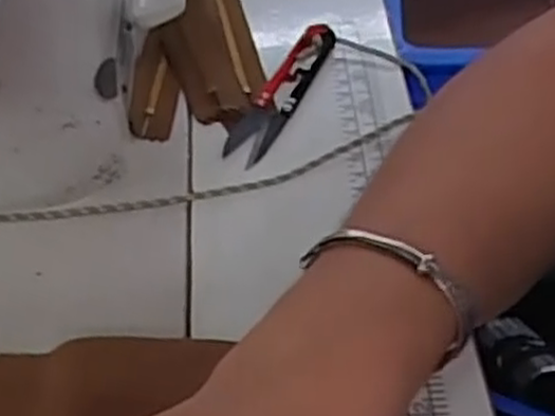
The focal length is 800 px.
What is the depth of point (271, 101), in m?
0.407
